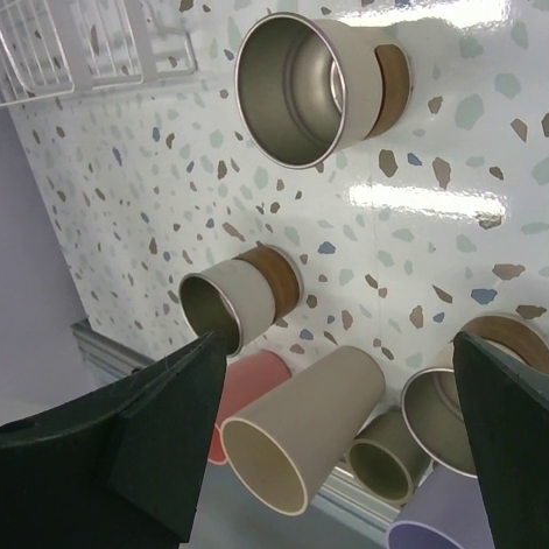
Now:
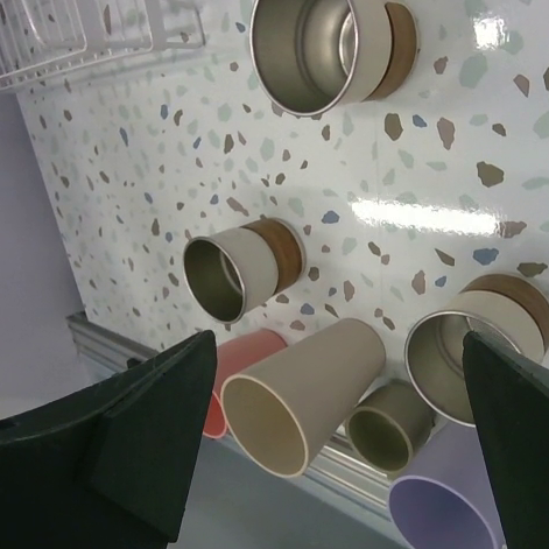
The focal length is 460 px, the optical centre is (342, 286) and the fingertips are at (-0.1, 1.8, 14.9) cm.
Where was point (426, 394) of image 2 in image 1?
[423, 442]
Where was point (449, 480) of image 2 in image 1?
[444, 527]
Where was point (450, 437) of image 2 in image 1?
[447, 483]
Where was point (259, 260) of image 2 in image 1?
[255, 293]
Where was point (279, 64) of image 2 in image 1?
[267, 110]
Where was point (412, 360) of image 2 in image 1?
[409, 408]
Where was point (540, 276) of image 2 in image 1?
[539, 319]
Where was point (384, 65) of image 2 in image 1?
[375, 111]
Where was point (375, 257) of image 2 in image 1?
[373, 289]
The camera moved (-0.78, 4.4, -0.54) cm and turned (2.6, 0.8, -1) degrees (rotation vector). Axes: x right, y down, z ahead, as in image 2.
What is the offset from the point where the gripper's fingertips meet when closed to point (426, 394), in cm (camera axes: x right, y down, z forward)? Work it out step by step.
Same point in image 1: (423, 442)
Lens distortion: small
Without the rotation = (423, 442) rotated by (-2.6, -0.8, 1) degrees = (415, 467)
Parallax in y = 467 − 394 = 73 px
Pixels from centre = 467 − 286 = 181 px
Depth = (focal length × move down − pixels from centre × move ahead) ÷ parallax = (460 × 4.4 − 181 × (-0.54)) ÷ 73 = (2024 − (-97.74)) ÷ 73 = 2121.74 ÷ 73 = 29.1 cm
Right of the camera = (x − centre x) × depth ÷ focal length = (426 − 342) × 29.1 ÷ 460 = 5.3 cm
Down from the camera = (y − centre y) × depth ÷ focal length = (394 − 286) × 29.1 ÷ 460 = 6.8 cm
Offset = (right, down, depth) − fingertips = (5.3, 6.8, 29.1) − (-0.1, 1.8, 14.9) = (5.4, 5.0, 14.2) cm
If I closed now, would that point be between the fingertips? no
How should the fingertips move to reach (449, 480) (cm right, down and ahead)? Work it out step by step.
Same point in image 1: (444, 527)
Lens distortion: small
Without the rotation = (444, 527) rotated by (-2.6, -0.8, 1) degrees = (435, 555)
Parallax in y = 555 − 480 = 75 px
Pixels from centre = 555 − 286 = 269 px
Depth = (focal length × move down − pixels from centre × move ahead) ÷ parallax = (460 × 4.4 − 269 × (-0.54)) ÷ 75 = (2024 − (-145.26)) ÷ 75 = 2169.26 ÷ 75 = 28.9 cm
Right of the camera = (x − centre x) × depth ÷ focal length = (449 − 342) × 28.9 ÷ 460 = 6.7 cm
Down from the camera = (y − centre y) × depth ÷ focal length = (480 − 286) × 28.9 ÷ 460 = 12.2 cm
Offset = (right, down, depth) − fingertips = (6.7, 12.2, 28.9) − (-0.1, 1.8, 14.9) = (6.8, 10.4, 14.0) cm
If I closed now, would that point be between the fingertips? no
